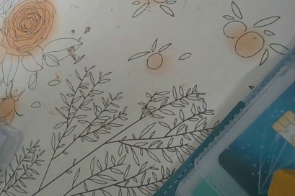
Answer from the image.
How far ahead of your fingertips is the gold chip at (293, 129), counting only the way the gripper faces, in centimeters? 1.5 centimeters
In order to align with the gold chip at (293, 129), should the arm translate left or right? right
